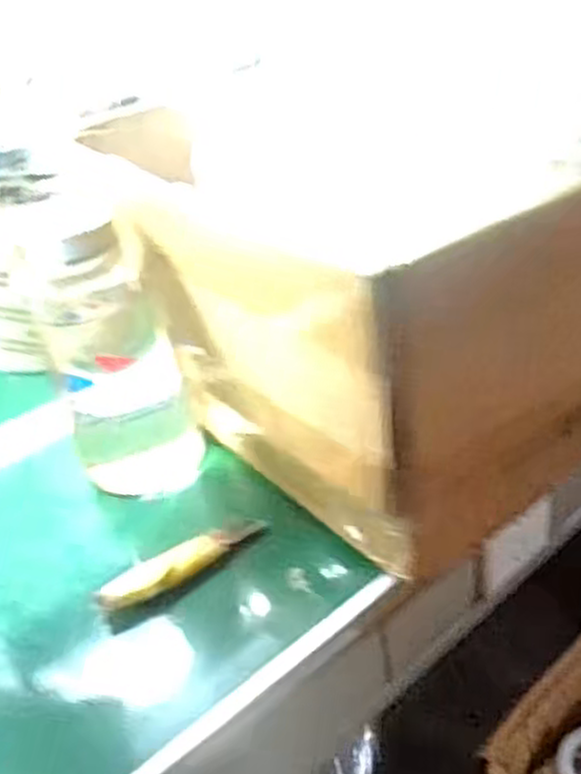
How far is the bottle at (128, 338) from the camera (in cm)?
55.3
